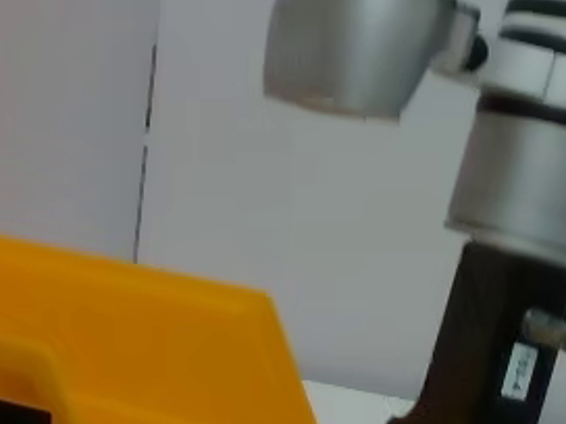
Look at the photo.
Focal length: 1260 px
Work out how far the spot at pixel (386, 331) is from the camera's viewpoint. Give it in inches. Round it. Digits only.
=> 34
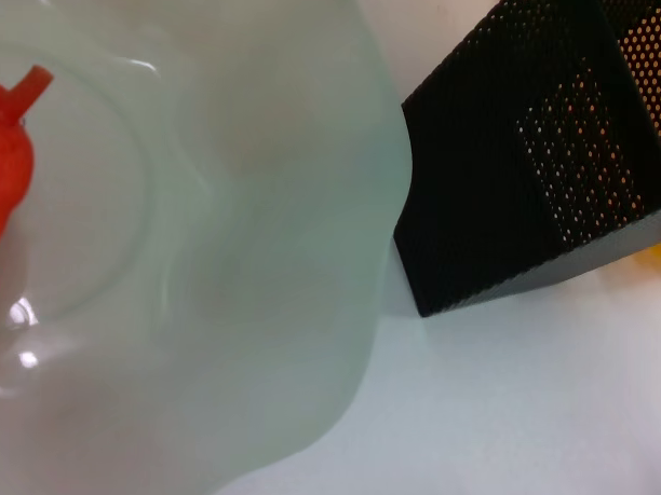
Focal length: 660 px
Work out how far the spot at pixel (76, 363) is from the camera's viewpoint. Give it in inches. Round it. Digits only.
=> 7
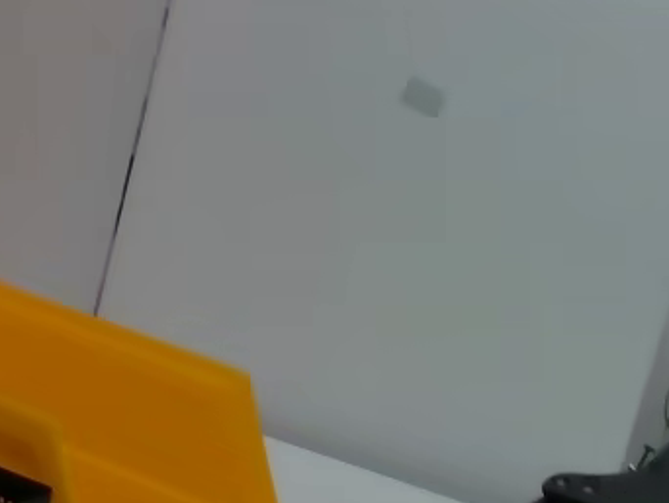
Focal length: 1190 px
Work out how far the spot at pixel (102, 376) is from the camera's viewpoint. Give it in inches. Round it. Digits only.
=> 21
